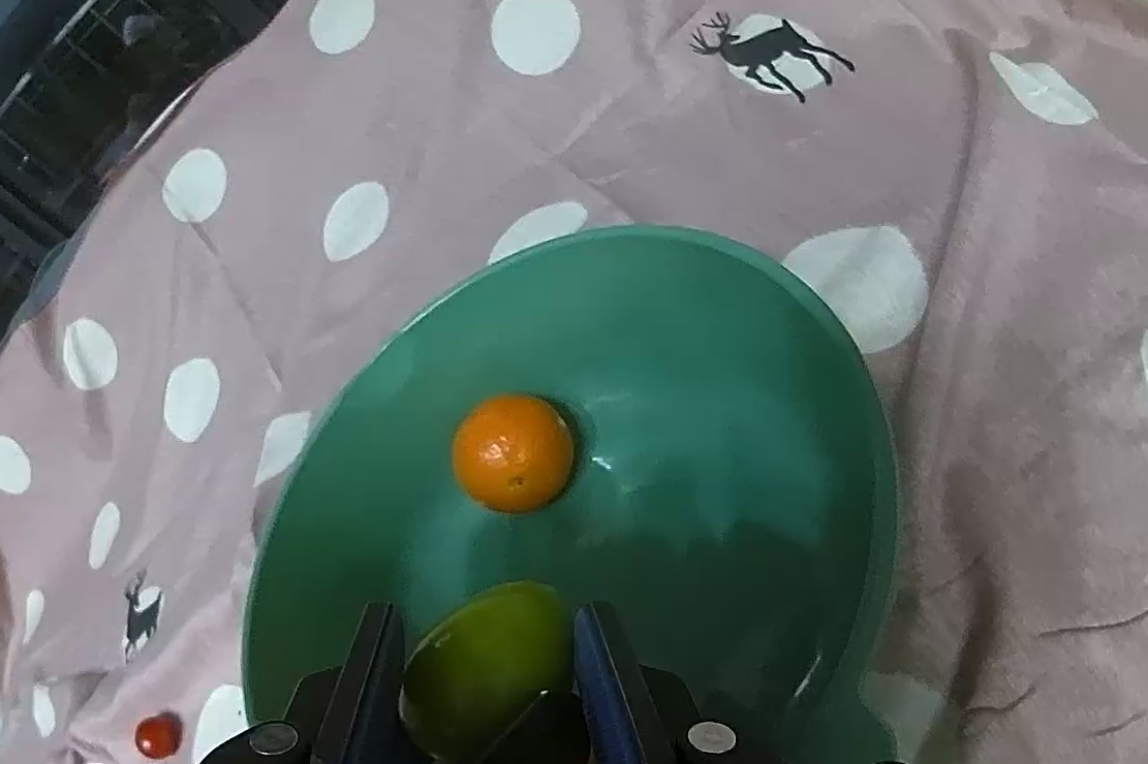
Q: width check, the orange fruit at pixel [516, 448] vs 20 millimetres: is it wider
Reply YES or NO.
A: YES
Q: What's the range from the camera to the orange fruit at pixel [516, 448]? Use millimeters. Tell me briefly.
A: Close to 231 millimetres.
Q: What's the camera's distance to the green bowl at pixel [727, 509]? Use millimeters. Tell me briefly.
A: Roughly 204 millimetres.
Q: Where along the depth axis is the red tomato at pixel [159, 732], counting from the camera? Use millimeters. Answer in a sentence.
A: The red tomato at pixel [159, 732] sits about 324 millimetres away.
Q: For this image, determine the depth of the green fruit at pixel [475, 672]. Use millimeters. Tell me briefly.
A: Estimated at 110 millimetres.
